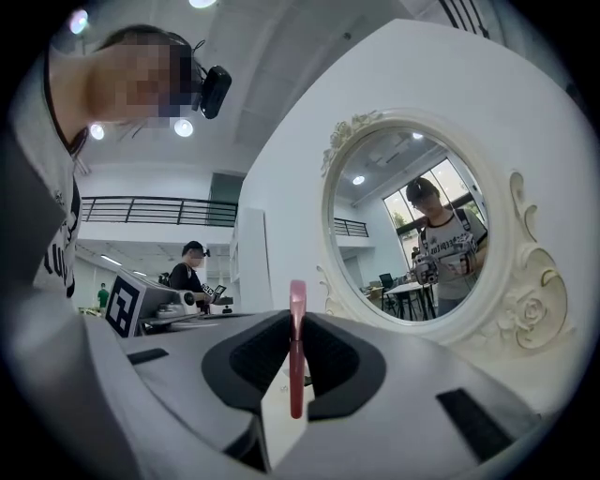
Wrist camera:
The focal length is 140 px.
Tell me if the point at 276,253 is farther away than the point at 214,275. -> no
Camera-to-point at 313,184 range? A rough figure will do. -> ~65 cm
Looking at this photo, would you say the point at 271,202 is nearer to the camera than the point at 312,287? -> no
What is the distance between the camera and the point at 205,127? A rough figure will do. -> ~295 cm
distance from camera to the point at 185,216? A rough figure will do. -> ~307 cm
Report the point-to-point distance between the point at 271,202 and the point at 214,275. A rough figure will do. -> ~276 cm
